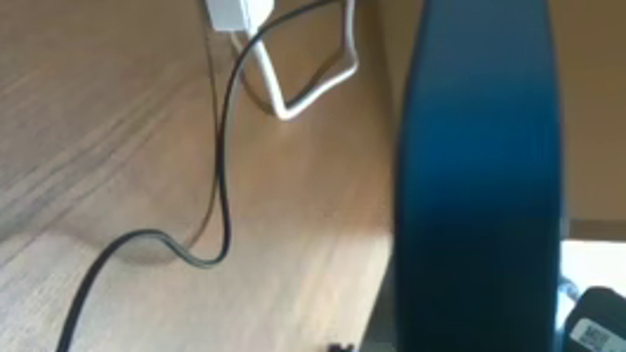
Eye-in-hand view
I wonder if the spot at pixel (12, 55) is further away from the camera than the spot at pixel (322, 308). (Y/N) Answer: N
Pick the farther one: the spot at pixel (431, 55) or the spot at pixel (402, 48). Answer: spot at pixel (402, 48)
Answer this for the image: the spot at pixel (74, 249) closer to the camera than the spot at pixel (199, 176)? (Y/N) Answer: Y
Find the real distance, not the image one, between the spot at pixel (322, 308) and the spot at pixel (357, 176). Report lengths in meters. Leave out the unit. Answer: 0.169
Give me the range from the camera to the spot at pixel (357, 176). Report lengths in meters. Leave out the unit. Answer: 0.836
